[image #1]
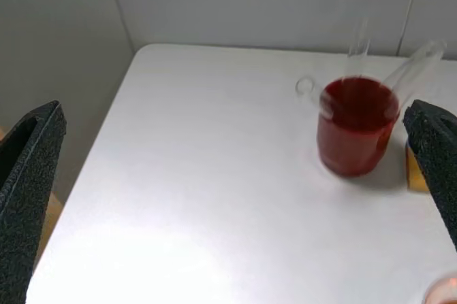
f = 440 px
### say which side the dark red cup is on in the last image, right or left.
right

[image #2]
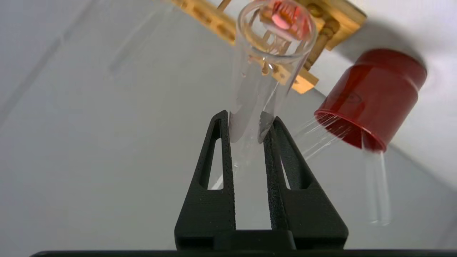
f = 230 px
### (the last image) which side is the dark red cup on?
right

